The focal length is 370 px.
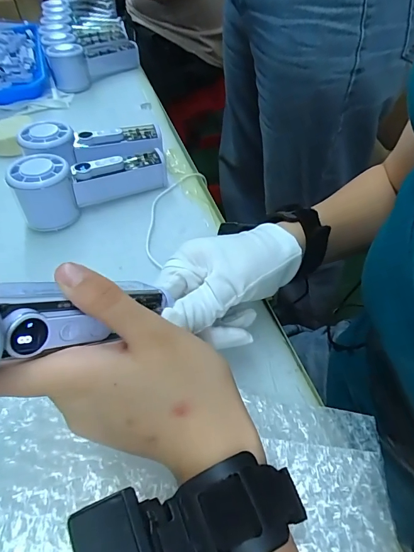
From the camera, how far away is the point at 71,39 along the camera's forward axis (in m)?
0.636

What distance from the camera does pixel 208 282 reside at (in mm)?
235

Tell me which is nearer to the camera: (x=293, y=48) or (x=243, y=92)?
(x=293, y=48)

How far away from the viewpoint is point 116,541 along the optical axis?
152mm

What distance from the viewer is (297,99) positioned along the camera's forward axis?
51.6cm

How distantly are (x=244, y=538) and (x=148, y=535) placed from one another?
0.042 m

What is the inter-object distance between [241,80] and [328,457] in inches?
25.83

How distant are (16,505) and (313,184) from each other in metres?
0.571

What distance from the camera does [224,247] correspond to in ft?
0.798

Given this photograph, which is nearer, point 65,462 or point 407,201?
point 65,462

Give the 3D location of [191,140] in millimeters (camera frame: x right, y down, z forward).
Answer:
(-67, -597, 1619)

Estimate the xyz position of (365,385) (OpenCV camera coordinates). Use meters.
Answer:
(0.160, 0.110, 0.375)

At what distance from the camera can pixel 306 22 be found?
448mm

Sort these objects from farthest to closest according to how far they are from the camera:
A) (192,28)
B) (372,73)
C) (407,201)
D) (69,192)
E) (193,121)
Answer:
(193,121) > (192,28) > (372,73) > (69,192) > (407,201)

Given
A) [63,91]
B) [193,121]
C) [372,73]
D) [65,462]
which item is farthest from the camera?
[193,121]

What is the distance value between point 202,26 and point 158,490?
44.90 inches

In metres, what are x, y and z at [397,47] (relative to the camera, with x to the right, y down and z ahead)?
(0.249, -0.298, 0.476)

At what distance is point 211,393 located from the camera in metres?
0.168

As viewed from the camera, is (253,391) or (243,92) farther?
(243,92)

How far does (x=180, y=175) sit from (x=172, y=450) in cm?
32.4

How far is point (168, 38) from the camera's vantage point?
3.295 ft

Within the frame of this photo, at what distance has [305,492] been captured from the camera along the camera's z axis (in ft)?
0.649

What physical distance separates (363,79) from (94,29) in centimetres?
52.6
